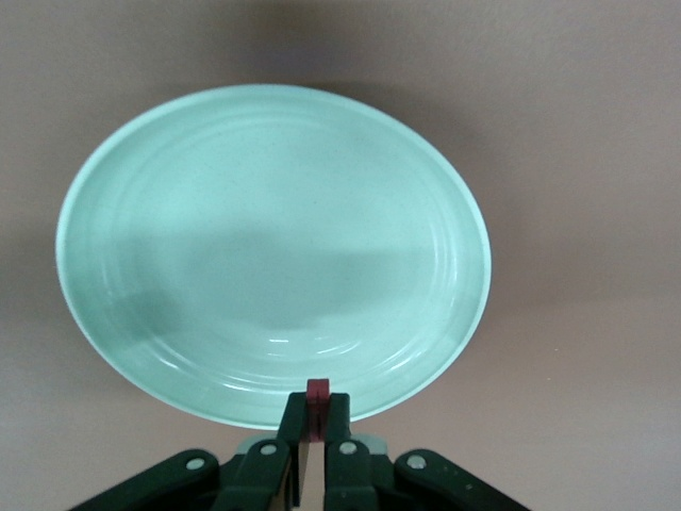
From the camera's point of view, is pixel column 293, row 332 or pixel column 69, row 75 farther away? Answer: pixel column 293, row 332
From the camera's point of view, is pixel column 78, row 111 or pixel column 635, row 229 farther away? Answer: pixel column 635, row 229
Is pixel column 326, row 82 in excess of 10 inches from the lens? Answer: no
